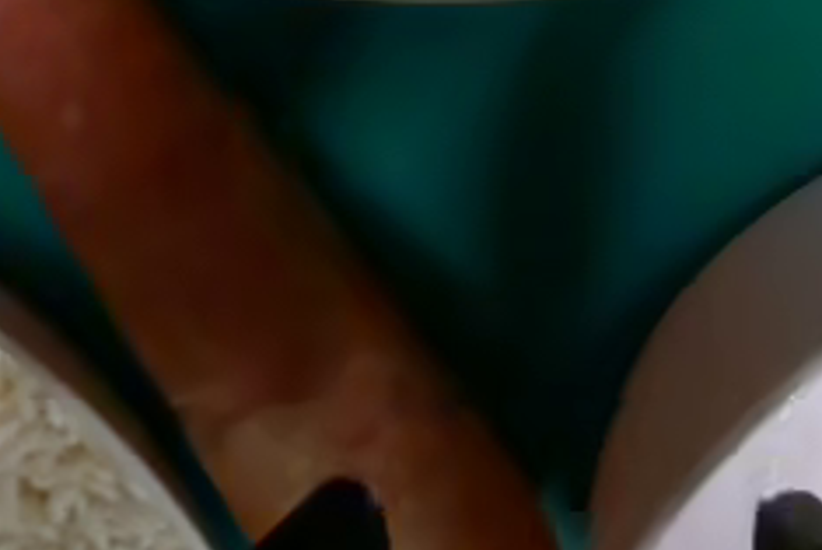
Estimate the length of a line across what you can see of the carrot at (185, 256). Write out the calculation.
True span ≈ 2.2 cm
Endpoints: (113, 312), (292, 177)
Span in the image = √((292 − 113)² + (312 − 177)²) = 224 px
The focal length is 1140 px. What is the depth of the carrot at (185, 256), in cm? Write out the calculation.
Depth = focal length × true span / span in the image = 1140 × 2.2 / 224 = 11.2 cm
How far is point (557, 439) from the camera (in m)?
0.144
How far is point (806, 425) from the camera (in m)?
0.137
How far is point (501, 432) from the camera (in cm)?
14.2
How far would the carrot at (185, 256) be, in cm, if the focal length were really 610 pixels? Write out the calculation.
Depth = focal length × true span / span in the image = 610 × 2.2 / 224 = 6.0 cm
